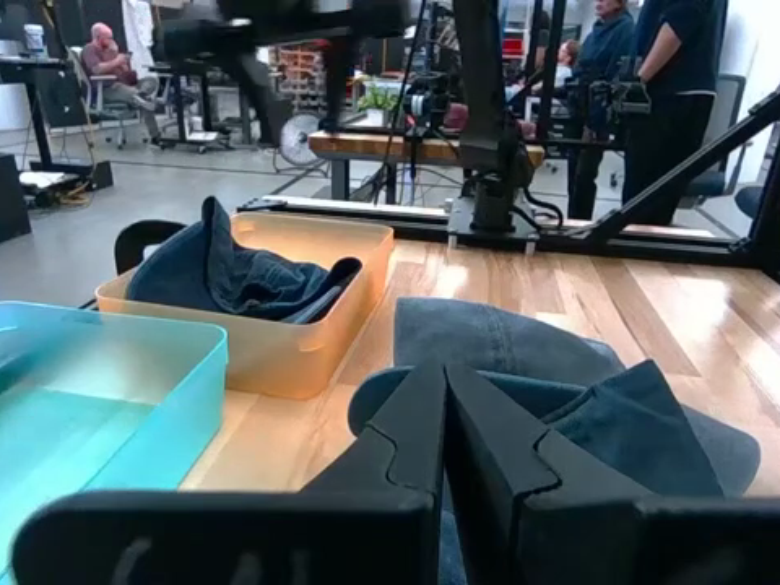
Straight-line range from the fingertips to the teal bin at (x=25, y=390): 408 millimeters.
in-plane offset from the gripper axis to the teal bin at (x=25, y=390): Left 293 millimeters, down 143 millimeters.
